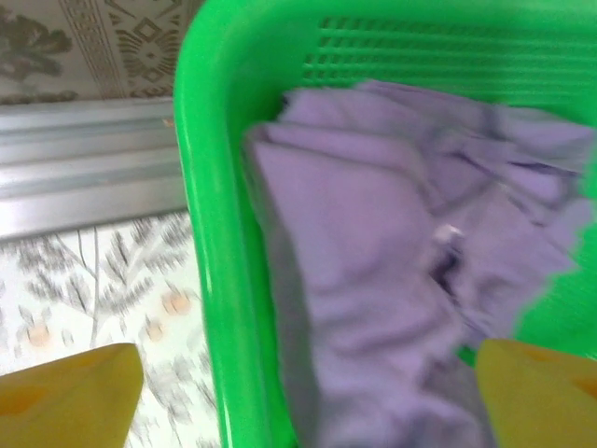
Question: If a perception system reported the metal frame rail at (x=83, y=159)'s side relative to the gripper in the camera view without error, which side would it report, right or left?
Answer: left

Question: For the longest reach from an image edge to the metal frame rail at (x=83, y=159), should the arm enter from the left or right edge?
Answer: right

